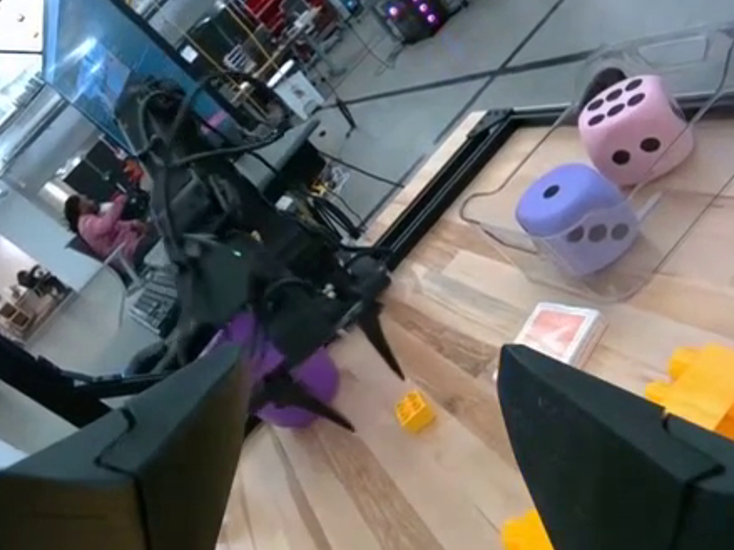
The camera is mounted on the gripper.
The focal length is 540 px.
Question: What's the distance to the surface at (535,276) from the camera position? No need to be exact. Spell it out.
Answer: fifty-nine centimetres

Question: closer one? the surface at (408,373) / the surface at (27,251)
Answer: the surface at (408,373)

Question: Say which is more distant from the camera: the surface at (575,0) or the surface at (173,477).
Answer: the surface at (575,0)

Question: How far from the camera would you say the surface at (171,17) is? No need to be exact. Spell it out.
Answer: four hundred eighty-eight centimetres

